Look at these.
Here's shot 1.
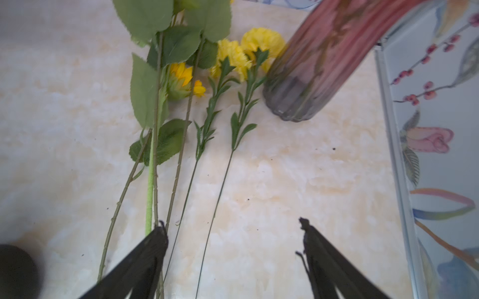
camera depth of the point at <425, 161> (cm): 32
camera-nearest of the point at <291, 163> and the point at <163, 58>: point at <163, 58>
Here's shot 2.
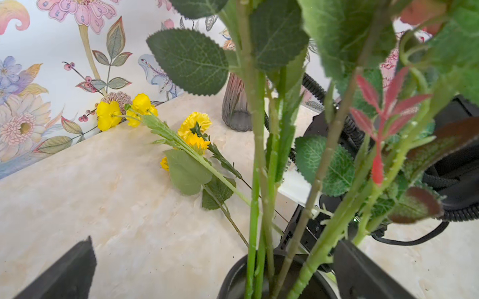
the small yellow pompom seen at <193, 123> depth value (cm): 53
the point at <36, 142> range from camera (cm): 46
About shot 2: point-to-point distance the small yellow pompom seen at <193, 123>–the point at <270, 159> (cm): 41
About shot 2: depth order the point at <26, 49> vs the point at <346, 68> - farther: point at <26, 49>
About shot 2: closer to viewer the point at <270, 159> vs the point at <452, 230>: point at <270, 159>
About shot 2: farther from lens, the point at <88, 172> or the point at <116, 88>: point at <116, 88>
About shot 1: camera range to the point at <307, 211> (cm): 26
